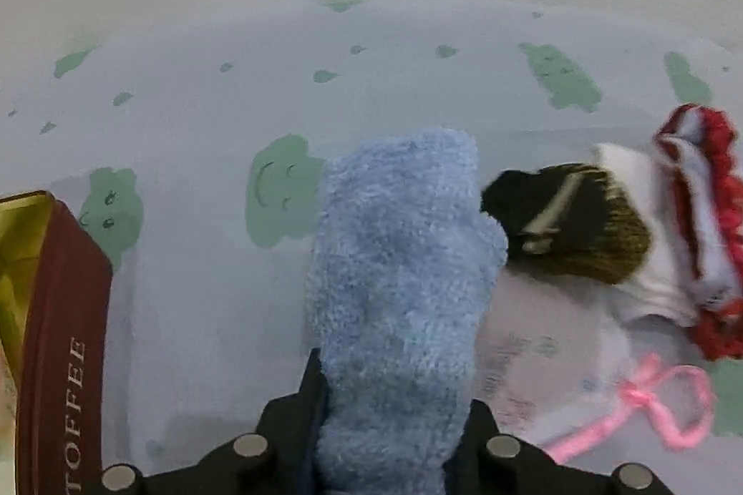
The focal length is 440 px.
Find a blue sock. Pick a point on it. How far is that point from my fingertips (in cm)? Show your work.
Where the fingertips would meet: at (375, 354), depth ≈ 13.1 cm
Blue sock: at (398, 295), depth ≈ 10.2 cm
Ahead = object depth − fingertip depth = 10.2 − 13.1 = -2.9 cm
Right of the fingertips ≈ 0.5 cm
Down from the fingertips ≈ -2.2 cm
Distance = √(ahead² + right² + down²) = √((-2.9)² + 0.5² + (-2.2)²) = 3.7 cm
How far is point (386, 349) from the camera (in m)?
0.094
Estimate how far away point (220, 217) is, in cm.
18.9
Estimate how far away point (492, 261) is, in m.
0.116
